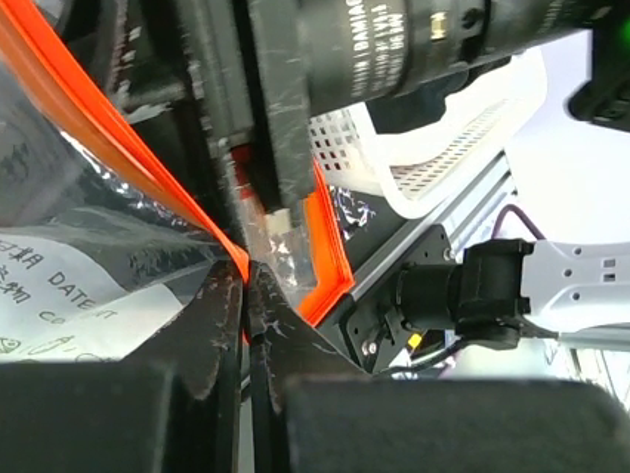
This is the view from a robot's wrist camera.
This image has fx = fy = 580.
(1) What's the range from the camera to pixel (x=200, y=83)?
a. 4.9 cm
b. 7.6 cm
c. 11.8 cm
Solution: c
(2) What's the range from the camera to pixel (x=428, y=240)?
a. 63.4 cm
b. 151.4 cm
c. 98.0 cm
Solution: a
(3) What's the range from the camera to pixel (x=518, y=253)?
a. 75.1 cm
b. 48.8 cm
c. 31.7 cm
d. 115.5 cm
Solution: b
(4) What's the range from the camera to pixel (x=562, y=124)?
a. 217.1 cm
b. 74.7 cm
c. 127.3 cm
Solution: b
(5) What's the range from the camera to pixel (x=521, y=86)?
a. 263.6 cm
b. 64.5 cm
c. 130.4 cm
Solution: b
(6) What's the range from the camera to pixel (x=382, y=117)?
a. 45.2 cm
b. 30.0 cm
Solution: a
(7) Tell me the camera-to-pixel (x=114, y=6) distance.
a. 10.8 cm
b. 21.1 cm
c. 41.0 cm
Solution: a
